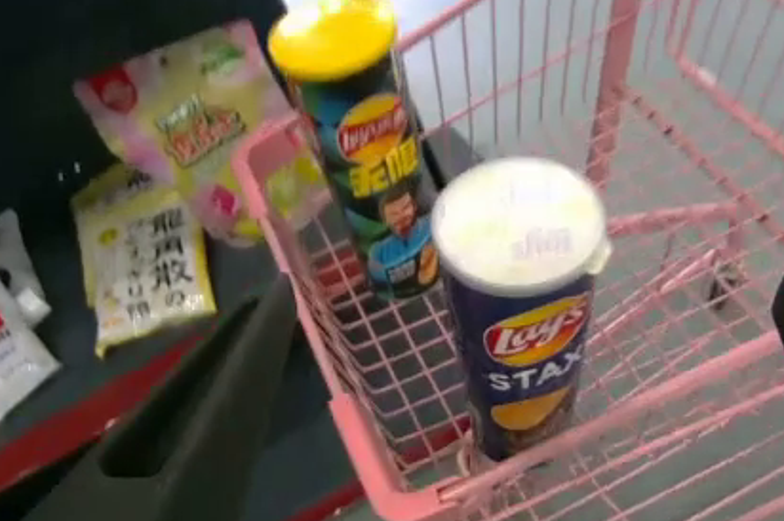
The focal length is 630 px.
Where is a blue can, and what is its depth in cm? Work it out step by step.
Pixel: (520, 225)
Endpoints: (454, 319), (592, 291)
Apparent span = √((592 − 454)² + (319 − 291)²) = 141 px
True span ≈ 5.9 cm
Distance from the camera = focal length × true span ÷ apparent span = 630 × 5.9 ÷ 141 = 26.4 cm
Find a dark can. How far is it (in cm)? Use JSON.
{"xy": [335, 35], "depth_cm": 33.5}
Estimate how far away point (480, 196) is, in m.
0.255
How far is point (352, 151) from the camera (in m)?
0.369
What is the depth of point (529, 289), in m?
0.236
